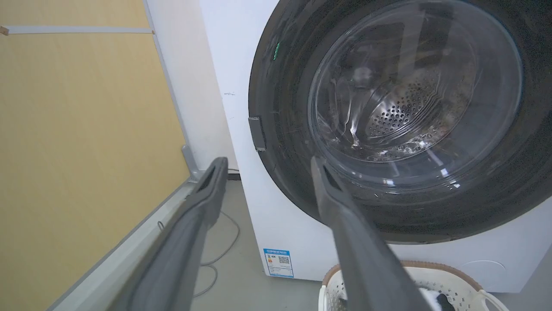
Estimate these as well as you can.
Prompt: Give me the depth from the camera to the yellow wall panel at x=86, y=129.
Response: 0.656 meters

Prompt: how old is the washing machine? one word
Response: Unknown

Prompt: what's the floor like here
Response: It's a plain, smooth grey floor.

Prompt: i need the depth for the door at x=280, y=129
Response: 0.374 meters

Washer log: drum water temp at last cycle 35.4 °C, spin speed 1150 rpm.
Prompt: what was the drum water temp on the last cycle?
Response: 35.4 °C

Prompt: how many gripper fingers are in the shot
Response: There are two gripper fingers in view.

